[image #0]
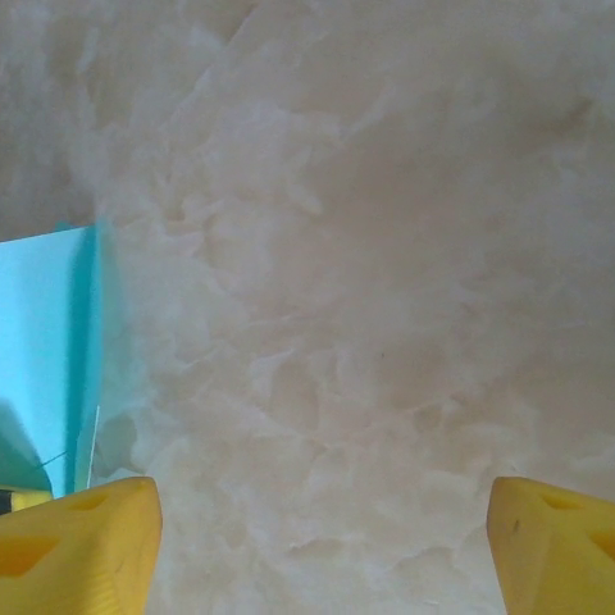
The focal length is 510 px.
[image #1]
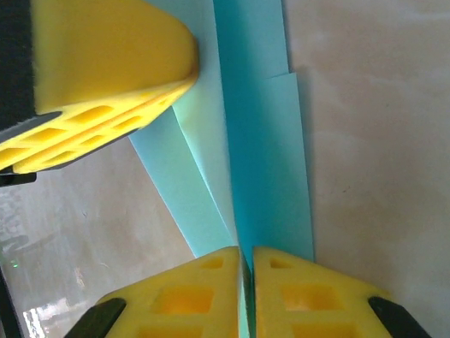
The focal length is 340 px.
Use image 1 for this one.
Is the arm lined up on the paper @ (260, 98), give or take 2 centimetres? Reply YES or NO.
NO.
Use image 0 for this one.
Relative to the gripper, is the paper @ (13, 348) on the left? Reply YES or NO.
YES.
